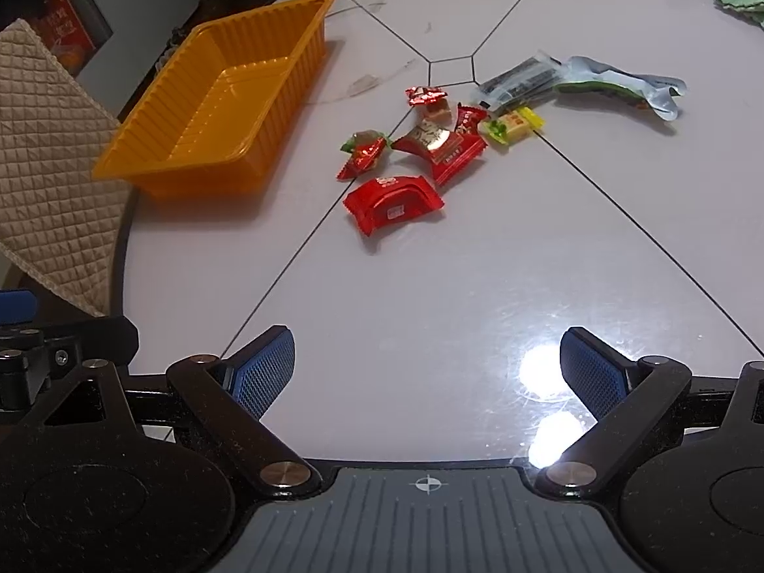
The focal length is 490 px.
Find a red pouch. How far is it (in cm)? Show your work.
Pixel: (383, 202)
Opposite edges: (352, 214), (429, 185)
Span in pixels = sqrt((429 - 352)^2 + (214 - 185)^2) = 82 px
Real span ≈ 6.1 cm
Depth = focal length * real span / span in pixels = 490 * 6.1 / 82 = 36.5 cm
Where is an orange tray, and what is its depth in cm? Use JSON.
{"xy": [209, 128], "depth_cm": 51.8}
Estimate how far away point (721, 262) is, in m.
0.29
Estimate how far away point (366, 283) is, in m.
0.35
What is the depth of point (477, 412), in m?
0.27
